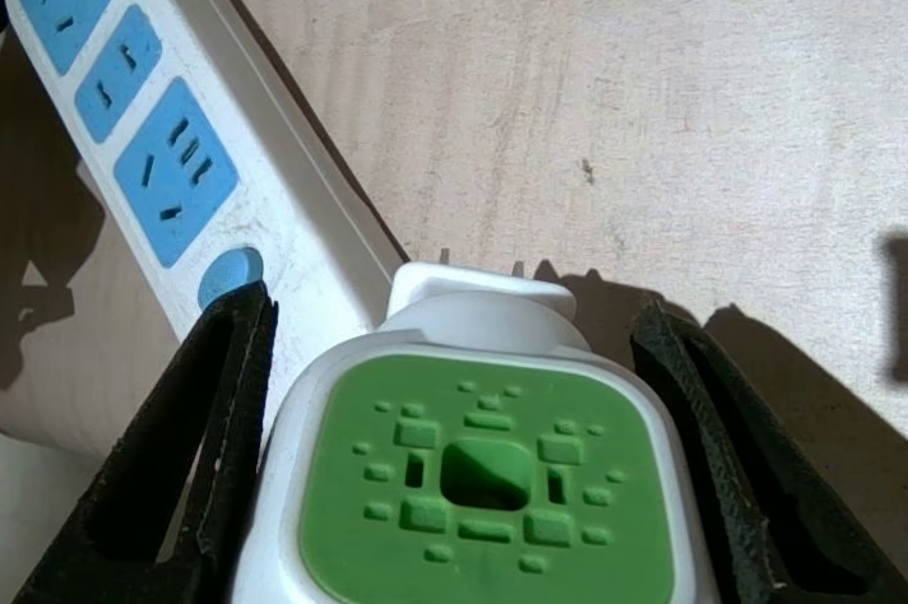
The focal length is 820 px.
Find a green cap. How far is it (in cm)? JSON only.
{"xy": [482, 497], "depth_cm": 8.4}
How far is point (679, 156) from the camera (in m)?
0.158
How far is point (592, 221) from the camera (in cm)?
16.9
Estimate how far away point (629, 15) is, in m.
0.162
